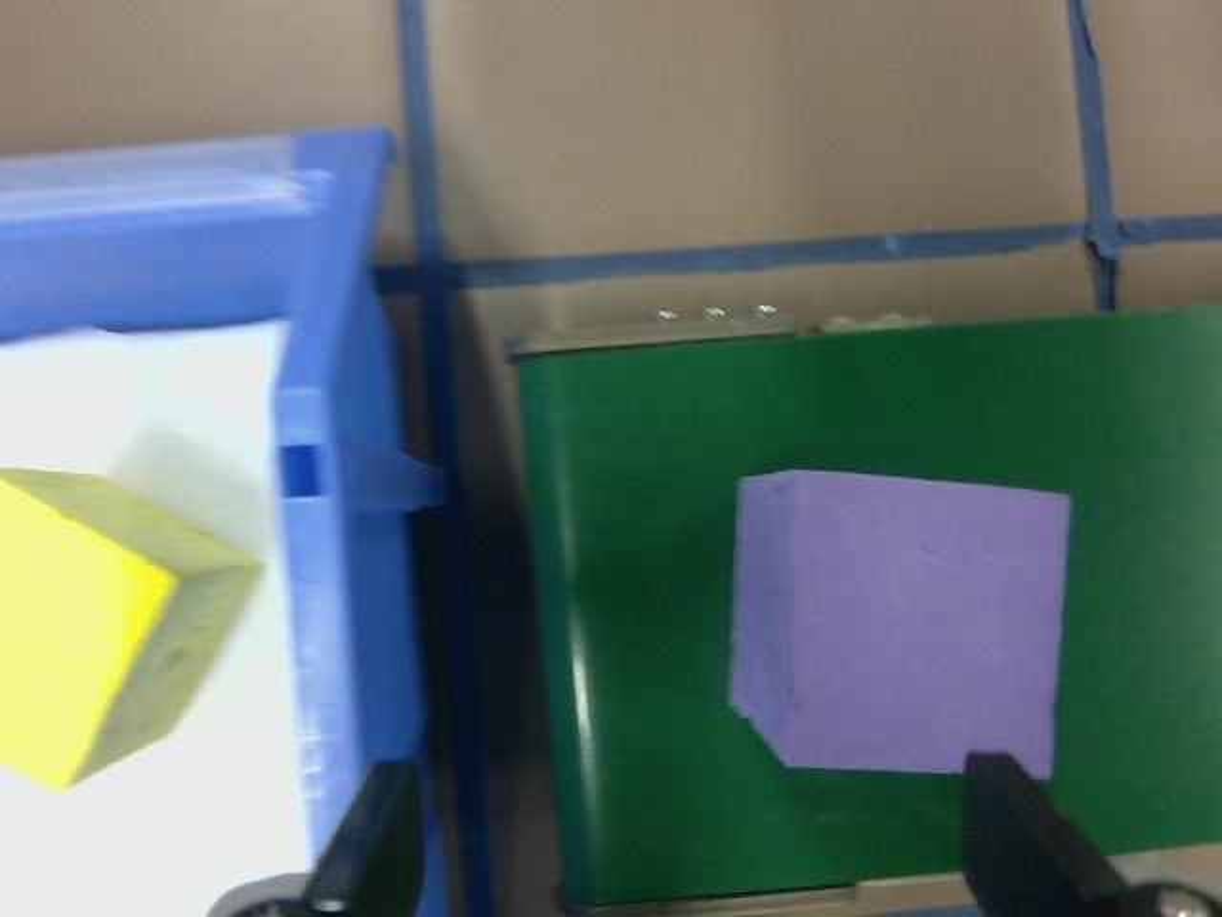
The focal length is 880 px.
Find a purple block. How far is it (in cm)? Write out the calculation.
Position in the image: (902, 621)
Edges: (734, 616), (1060, 631)
Apparent size = √((1060 − 734)² + (631 − 616)²) = 326 px
Physical size ≈ 8.5 cm
Distance = focal length × physical size / apparent size = 880 × 8.5 / 326 = 22.9 cm
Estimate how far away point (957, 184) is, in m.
0.318
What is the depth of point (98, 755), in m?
0.219
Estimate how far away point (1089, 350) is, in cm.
24.5
